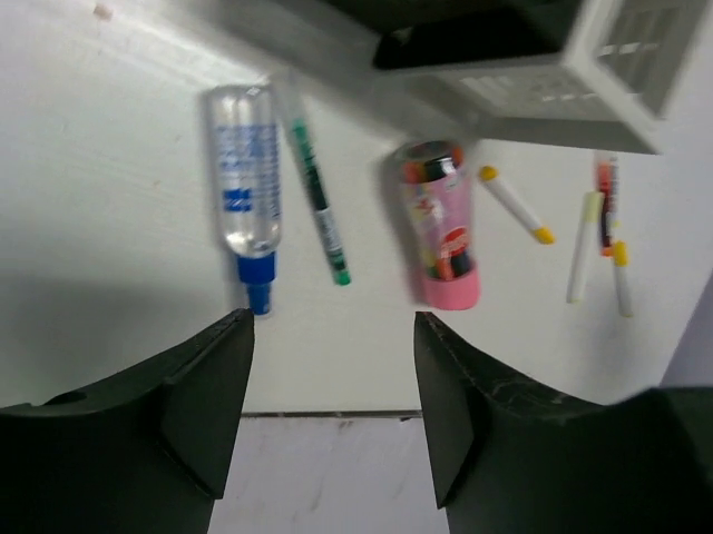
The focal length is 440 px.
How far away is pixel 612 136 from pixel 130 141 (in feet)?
0.851

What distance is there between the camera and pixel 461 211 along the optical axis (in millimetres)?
291

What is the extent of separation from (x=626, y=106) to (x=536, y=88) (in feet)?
0.140

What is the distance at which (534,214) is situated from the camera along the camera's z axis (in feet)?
1.302

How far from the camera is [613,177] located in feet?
1.445

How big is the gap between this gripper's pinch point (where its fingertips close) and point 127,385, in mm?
76

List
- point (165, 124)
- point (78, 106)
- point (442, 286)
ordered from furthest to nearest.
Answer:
point (442, 286), point (165, 124), point (78, 106)

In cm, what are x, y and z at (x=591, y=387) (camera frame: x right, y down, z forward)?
(32.5, 15.6, 58.0)

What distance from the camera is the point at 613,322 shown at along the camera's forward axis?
1.817ft

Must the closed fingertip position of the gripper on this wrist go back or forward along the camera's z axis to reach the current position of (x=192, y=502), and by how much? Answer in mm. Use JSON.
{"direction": "back", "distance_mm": 57}

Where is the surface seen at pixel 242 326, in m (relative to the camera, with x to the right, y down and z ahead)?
(-0.032, 0.017, 0.132)

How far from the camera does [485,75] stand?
23.4 cm

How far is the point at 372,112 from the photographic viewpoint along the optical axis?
0.282 metres

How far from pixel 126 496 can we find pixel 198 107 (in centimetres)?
20.6

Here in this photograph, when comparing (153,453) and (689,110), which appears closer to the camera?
(153,453)

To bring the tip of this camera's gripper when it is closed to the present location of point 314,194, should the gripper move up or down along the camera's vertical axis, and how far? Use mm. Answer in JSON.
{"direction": "up", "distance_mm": 65}

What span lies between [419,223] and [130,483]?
25.0 centimetres

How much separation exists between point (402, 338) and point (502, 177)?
0.520ft

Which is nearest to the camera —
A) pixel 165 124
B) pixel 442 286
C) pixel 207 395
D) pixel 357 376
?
pixel 207 395

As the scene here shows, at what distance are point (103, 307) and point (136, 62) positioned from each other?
12.6 cm

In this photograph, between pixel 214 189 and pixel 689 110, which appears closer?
pixel 214 189

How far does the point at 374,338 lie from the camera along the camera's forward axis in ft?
1.133

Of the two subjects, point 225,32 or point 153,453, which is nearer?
point 153,453

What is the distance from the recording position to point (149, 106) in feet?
0.710

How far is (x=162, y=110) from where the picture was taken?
220 millimetres

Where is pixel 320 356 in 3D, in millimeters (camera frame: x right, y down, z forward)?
(-20, 63, 323)

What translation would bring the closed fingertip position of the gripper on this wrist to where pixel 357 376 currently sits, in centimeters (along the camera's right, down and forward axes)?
(1.3, 6.7, 19.9)
